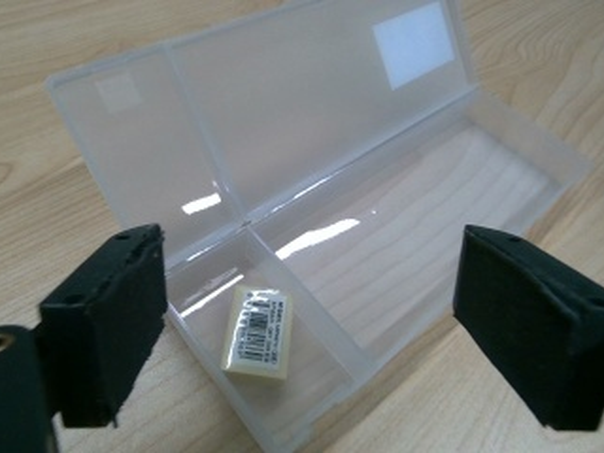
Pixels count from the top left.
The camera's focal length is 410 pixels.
Q: Can the camera see the lid right now?
A: yes
Q: how much farther is the spot at (x=465, y=102) compared to the spot at (x=414, y=370)
Report lengths in centimetres. Leave out the unit.
A: 8.4
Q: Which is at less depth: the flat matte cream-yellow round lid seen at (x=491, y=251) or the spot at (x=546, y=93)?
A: can't see any flat matte cream-yellow round lid
Q: What's the range from the camera to the small eraser? Report lengths in centimetres. Leave out the unit.
A: 14.6
